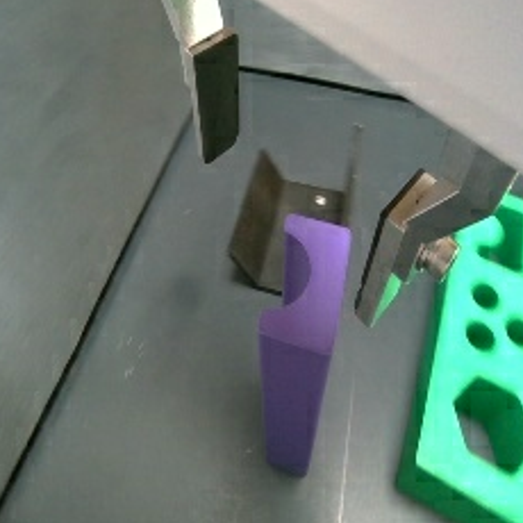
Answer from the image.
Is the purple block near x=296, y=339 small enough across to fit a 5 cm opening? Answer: yes
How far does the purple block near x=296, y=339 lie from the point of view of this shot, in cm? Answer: 16.1 cm, roughly.
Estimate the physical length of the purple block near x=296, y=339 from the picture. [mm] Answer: Roughly 153 mm at its longest.
